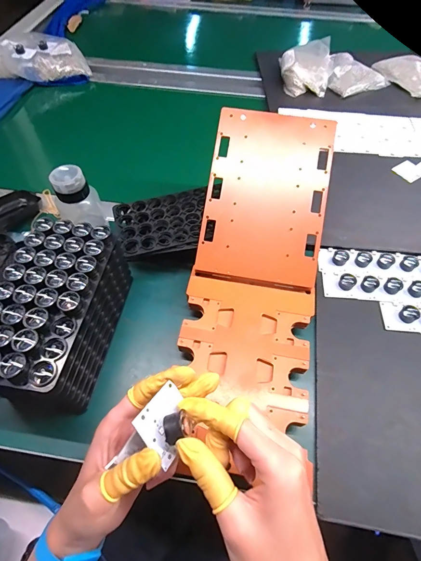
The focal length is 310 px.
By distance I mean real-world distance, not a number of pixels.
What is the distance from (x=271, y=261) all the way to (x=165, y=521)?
0.447 metres

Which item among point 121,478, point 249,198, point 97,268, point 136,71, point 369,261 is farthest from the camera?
point 136,71

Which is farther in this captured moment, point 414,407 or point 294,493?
point 414,407

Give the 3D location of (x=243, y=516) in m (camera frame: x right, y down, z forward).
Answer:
(0.021, 0.146, 0.194)

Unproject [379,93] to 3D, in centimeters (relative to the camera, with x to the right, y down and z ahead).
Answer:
(39.4, -43.7, 72.8)

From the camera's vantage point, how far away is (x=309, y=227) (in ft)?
1.365

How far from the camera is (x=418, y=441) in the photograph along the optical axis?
0.359m

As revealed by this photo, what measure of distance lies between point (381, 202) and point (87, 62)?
2.599 feet

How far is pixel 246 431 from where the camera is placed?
0.210 metres

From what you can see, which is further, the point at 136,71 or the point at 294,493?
the point at 136,71

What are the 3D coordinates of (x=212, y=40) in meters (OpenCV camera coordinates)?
(0.008, -0.868, 1.129)

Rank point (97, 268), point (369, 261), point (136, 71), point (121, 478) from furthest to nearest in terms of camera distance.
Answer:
point (136, 71) → point (369, 261) → point (97, 268) → point (121, 478)

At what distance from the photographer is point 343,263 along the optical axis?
0.474 m

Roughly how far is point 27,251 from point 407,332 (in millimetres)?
486

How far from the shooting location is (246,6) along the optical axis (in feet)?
3.543

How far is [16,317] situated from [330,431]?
0.360 meters

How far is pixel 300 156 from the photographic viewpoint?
1.395ft

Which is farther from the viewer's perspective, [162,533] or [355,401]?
[162,533]

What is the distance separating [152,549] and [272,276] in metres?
0.451

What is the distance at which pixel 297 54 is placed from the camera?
739 mm

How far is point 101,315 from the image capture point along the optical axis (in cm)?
36.9

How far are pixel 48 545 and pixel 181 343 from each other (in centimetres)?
21.1

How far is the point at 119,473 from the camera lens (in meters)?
0.218
